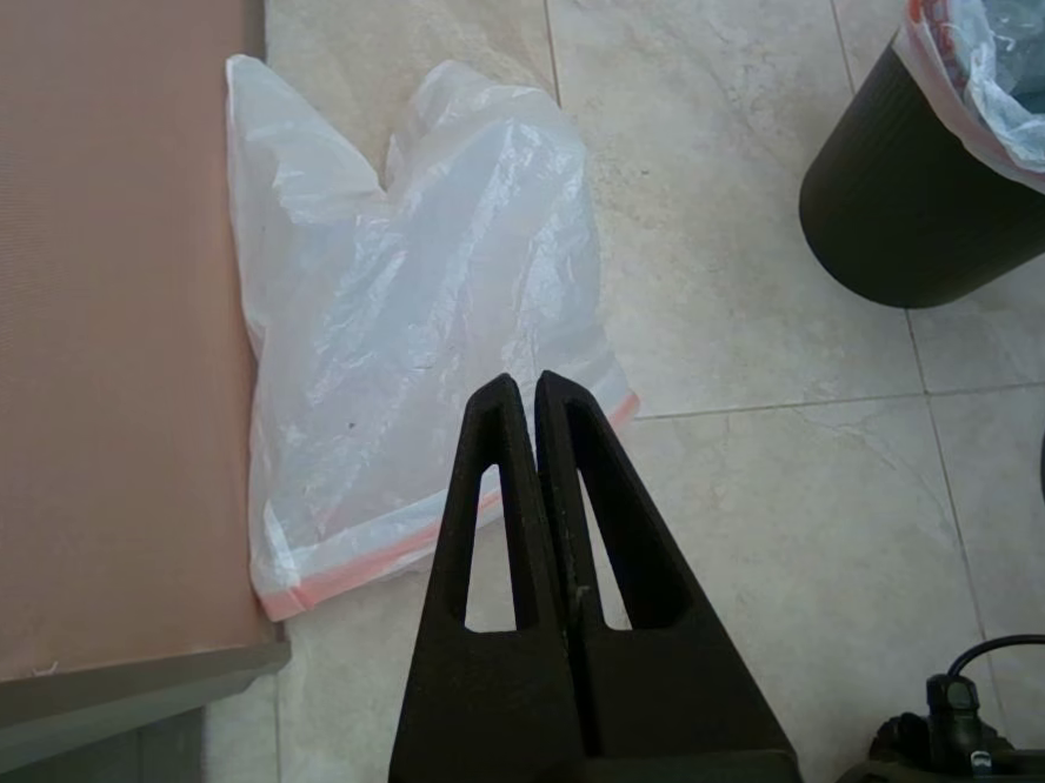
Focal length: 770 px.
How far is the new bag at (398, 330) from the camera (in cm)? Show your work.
Actual size ≈ 27.2 cm
Edges: (251, 339), (600, 320)
Size in the image = √((600 − 251)² + (339 − 320)²) = 350 px
Distance = focal length × actual size ÷ size in the image = 770 × 27.2 ÷ 350 = 59.8 cm
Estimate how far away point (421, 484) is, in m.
0.58
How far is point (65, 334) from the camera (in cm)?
34.0
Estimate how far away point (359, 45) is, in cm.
81.3
